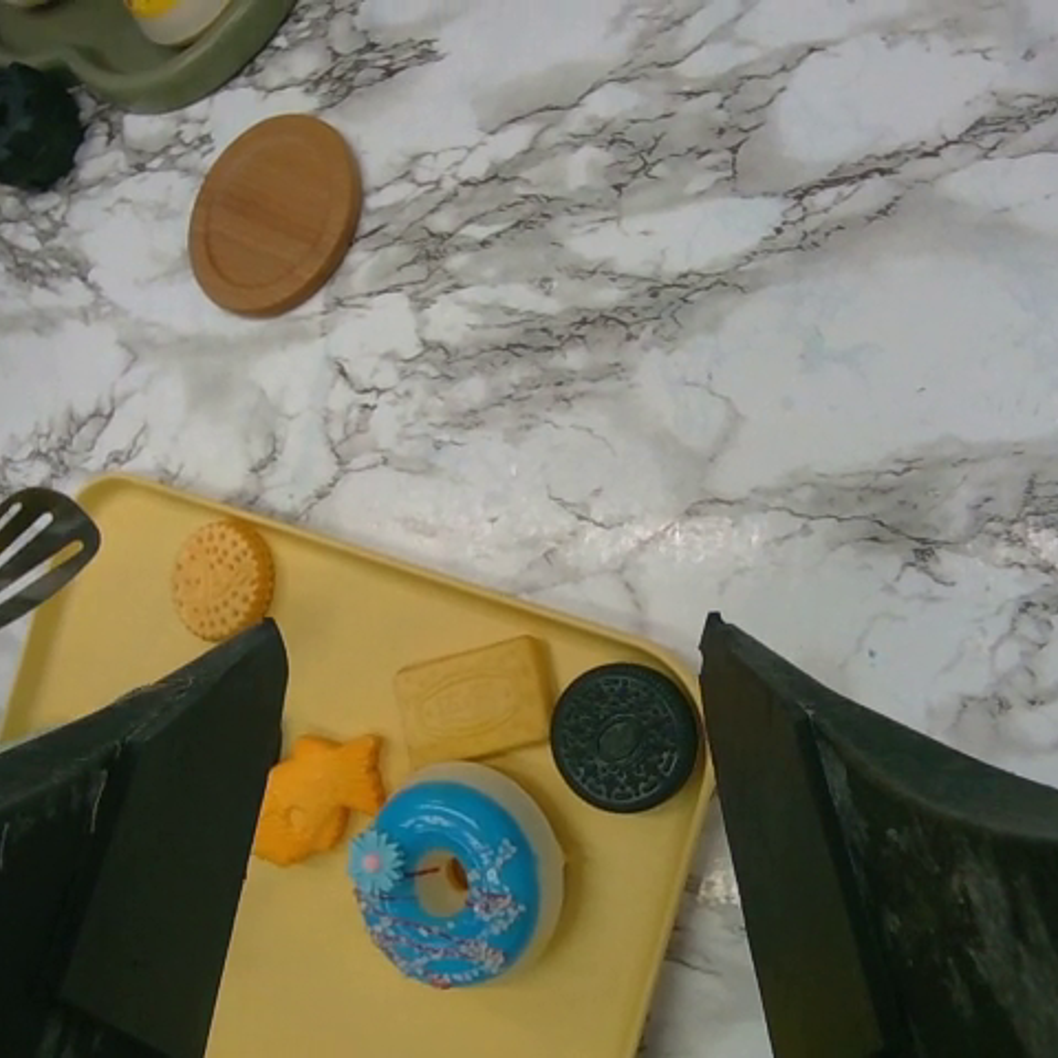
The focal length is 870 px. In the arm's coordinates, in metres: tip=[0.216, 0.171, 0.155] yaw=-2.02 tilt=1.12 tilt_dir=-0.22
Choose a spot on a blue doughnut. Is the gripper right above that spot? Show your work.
Blue doughnut: pixel (463, 814)
Spot straight below the gripper: (700, 673)
Gap right in the picture ≈ -0.067 m
Gap up in the picture ≈ -0.042 m
Picture right, in the arm's axes = (cos(yaw), sin(yaw)) = (cos(-2.02), sin(-2.02)) = (-0.434, -0.901)
Picture up, in the arm's axes = (-sin(yaw), cos(yaw)) = (0.901, -0.434)
Move = gap right × picture right + gap up × picture up = -0.067 × (-0.434, -0.901) + (-0.042) × (0.901, -0.434) = (-0.009, 0.079) m
New position = tip + move = (0.216, 0.171) + (-0.009, 0.079) = (0.207, 0.250) m
Distance to move = √((-0.009)² + 0.079²) = 0.080 m
Lined up (within 0.02 m)? 0.080 ≥ 0.02, so no
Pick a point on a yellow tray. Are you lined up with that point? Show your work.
Yellow tray: pixel (307, 986)
Spot straight below the gripper: (700, 673)
Gap right in the picture ≈ -0.150 m
Gap up in the picture ≈ -0.110 m
Picture right, in the arm's axes = (cos(yaw), sin(yaw)) = (cos(-2.02), sin(-2.02)) = (-0.434, -0.901)
Picture up, in the arm's axes = (-sin(yaw), cos(yaw)) = (0.901, -0.434)
Move = gap right × picture right + gap up × picture up = -0.150 × (-0.434, -0.901) + (-0.110) × (0.901, -0.434) = (-0.034, 0.183) m
New position = tip + move = (0.216, 0.171) + (-0.034, 0.183) = (0.182, 0.354) m
Distance to move = √((-0.034)² + 0.183²) = 0.186 m
Lined up (within 0.02 m)? 0.186 ≥ 0.02, so no
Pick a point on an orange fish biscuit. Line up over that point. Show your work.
Orange fish biscuit: pixel (327, 776)
Spot straight below the gripper: (700, 673)
Gap right in the picture ≈ -0.132 m
Gap up in the picture ≈ -0.033 m
Picture right, in the arm's axes = (cos(yaw), sin(yaw)) = (cos(-2.02), sin(-2.02)) = (-0.434, -0.901)
Picture up, in the arm's axes = (-sin(yaw), cos(yaw)) = (0.901, -0.434)
Move = gap right × picture right + gap up × picture up = -0.132 × (-0.434, -0.901) + (-0.033) × (0.901, -0.434) = (0.028, 0.133) m
New position = tip + move = (0.216, 0.171) + (0.028, 0.133) = (0.244, 0.304) m
Distance to move = √(0.028² + 0.133²) = 0.136 m
Lined up to begin with (within 0.02 m)? 0.136 ≥ 0.02, so no
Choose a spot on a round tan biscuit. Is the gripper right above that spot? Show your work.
Round tan biscuit: pixel (223, 574)
Spot straight below the gripper: (700, 673)
Gap right in the picture ≈ -0.184 m
Gap up in the picture ≈ 0.043 m
Picture right, in the arm's axes = (cos(yaw), sin(yaw)) = (cos(-2.02), sin(-2.02)) = (-0.434, -0.901)
Picture up, in the arm's axes = (-sin(yaw), cos(yaw)) = (0.901, -0.434)
Move = gap right × picture right + gap up × picture up = -0.184 × (-0.434, -0.901) + 0.043 × (0.901, -0.434) = (0.119, 0.147) m
New position = tip + move = (0.216, 0.171) + (0.119, 0.147) = (0.335, 0.318) m
Distance to move = √(0.119² + 0.147²) = 0.189 m
Lined up (within 0.02 m)? 0.189 ≥ 0.02, so no
